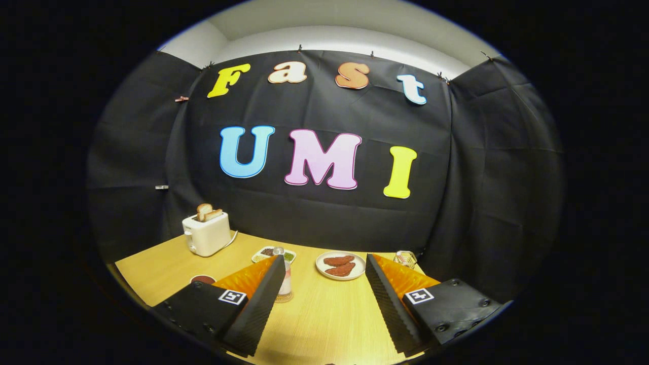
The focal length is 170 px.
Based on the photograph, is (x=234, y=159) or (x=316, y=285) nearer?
(x=316, y=285)

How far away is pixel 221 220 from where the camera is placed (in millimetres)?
571

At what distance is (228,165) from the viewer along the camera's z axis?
2.525 feet

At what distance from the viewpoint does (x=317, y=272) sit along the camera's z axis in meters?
0.538

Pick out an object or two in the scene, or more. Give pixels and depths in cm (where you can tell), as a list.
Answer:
- shallow divided tray [259, 257]
- small clear bottle [286, 285]
- white round plate [324, 268]: 55.4 cm
- round dark cup [203, 279]
- light wooden desk [324, 319]
- glossy white toaster [206, 232]: 48.1 cm

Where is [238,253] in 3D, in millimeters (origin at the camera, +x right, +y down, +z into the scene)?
(-381, 312, 577)

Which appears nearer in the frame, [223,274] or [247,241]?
[223,274]

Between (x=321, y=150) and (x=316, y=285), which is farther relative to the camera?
(x=321, y=150)

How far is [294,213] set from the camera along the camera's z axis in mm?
792

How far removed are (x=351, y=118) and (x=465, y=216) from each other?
855mm

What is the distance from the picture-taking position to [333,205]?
2.588 feet

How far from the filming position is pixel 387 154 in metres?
0.779

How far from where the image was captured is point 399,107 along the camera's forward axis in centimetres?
76.3

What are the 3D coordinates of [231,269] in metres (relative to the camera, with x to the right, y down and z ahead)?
(-0.346, 0.333, 0.455)

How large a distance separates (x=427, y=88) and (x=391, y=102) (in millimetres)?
367

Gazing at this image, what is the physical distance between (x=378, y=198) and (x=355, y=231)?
8.72 inches

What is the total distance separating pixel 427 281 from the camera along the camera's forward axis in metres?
0.079

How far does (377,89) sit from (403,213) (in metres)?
0.805
